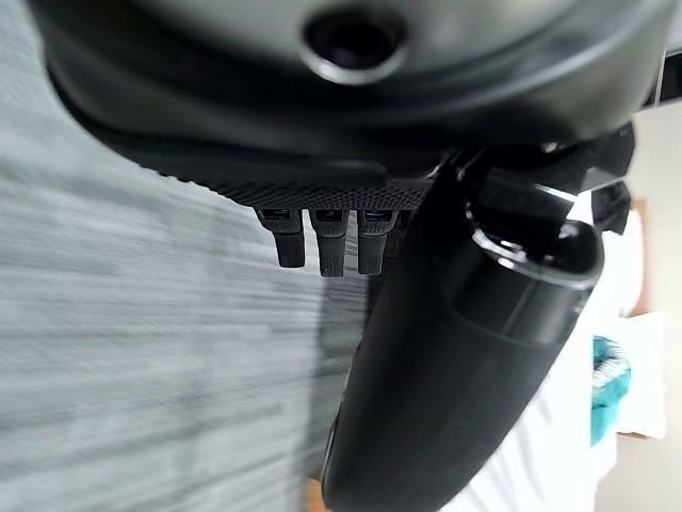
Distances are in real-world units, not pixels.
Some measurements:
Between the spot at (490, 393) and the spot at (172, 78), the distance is 7.1 centimetres.
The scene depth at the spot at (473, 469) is 6.8 centimetres.
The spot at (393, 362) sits 6.1 centimetres from the camera.
